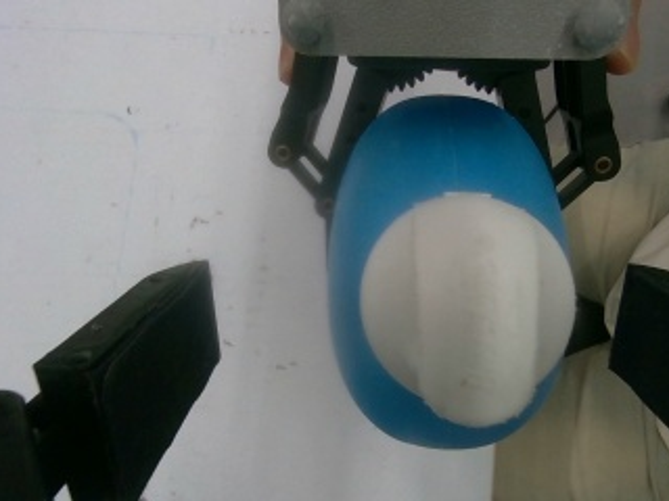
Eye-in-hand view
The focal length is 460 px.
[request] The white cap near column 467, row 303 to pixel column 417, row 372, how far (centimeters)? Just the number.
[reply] 1.5
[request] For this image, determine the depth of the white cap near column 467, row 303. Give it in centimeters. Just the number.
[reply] 6.7
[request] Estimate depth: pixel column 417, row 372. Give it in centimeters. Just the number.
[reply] 7.2
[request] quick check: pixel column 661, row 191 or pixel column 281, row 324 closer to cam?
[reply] pixel column 281, row 324
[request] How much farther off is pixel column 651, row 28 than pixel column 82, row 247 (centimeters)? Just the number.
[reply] 60.2
